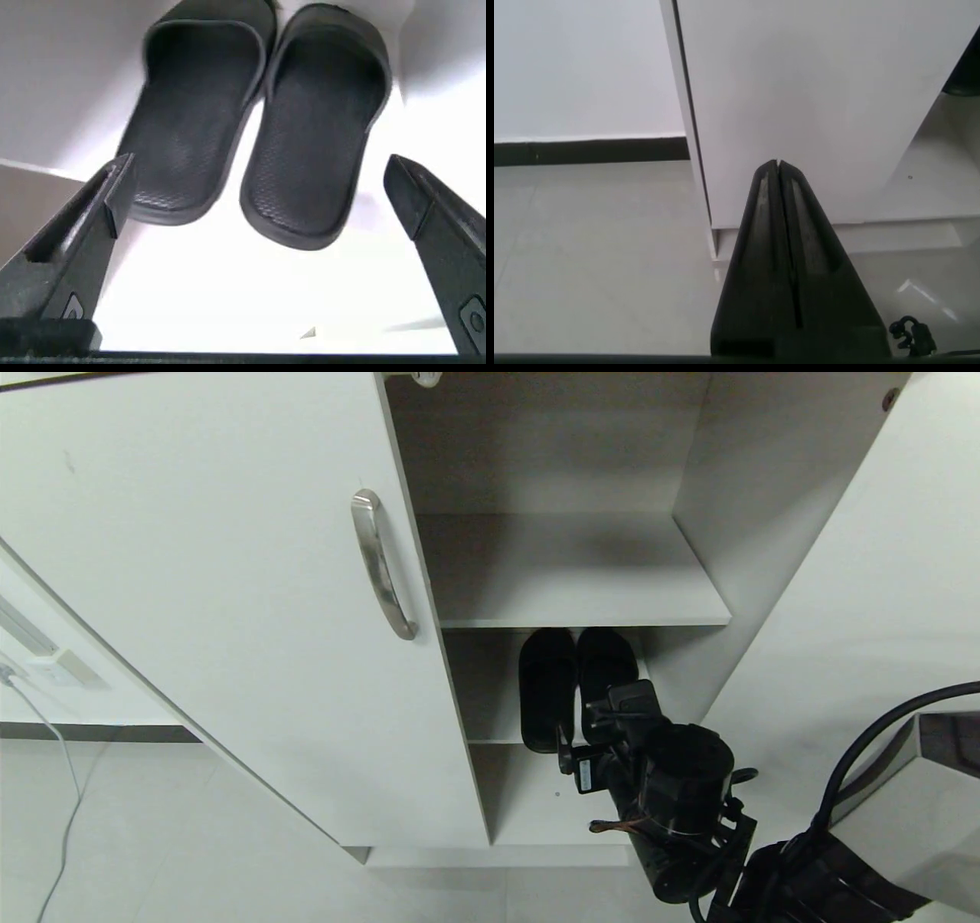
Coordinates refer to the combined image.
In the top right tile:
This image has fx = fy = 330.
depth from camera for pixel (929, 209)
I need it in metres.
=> Approximately 0.457 m.
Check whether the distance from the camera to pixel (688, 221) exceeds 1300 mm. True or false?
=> False.
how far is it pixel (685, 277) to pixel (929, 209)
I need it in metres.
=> Approximately 0.382 m.
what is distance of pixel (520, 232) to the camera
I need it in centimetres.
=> Approximately 58.4 cm.
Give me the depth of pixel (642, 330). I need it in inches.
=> Approximately 19.4 in.
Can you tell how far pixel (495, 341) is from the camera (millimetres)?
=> Approximately 488 mm.
